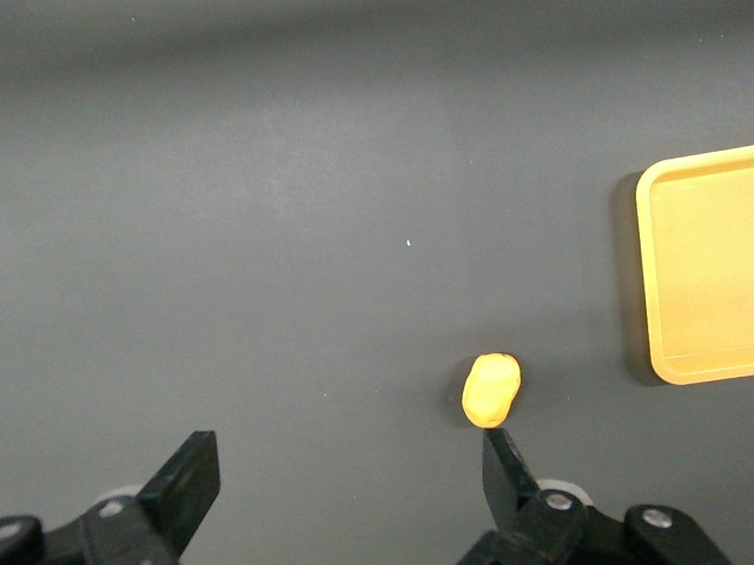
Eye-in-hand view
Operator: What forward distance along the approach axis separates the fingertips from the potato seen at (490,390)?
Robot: 36.2cm
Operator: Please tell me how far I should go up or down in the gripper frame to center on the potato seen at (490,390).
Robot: down by 9.0cm
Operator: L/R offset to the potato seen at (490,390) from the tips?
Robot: right by 13.8cm
